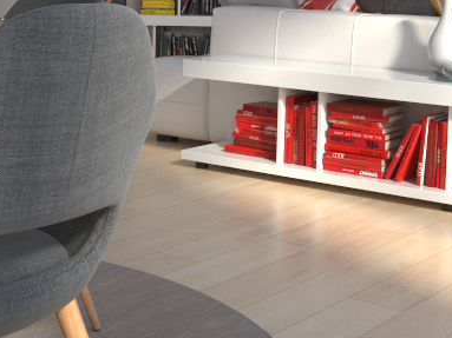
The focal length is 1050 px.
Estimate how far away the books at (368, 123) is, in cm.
443.2
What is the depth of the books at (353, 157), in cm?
441.4
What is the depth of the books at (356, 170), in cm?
443.0
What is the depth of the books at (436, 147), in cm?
422.1
